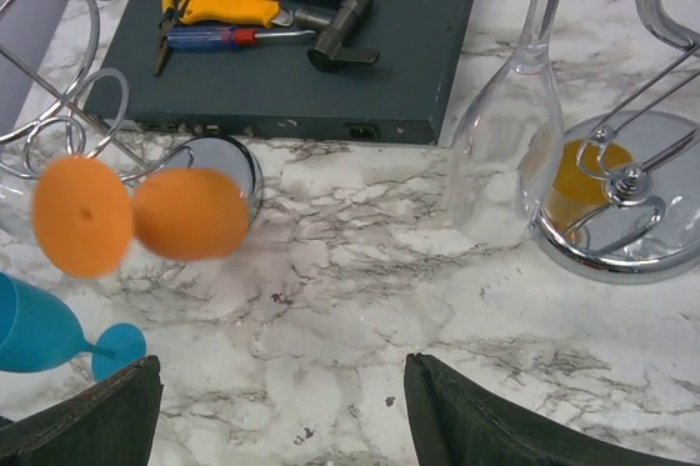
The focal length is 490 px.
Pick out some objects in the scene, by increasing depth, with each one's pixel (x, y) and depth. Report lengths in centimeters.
dark gray metal box: [263, 91], 51.3 cm
blue screwdriver: [194, 38], 55.3 cm

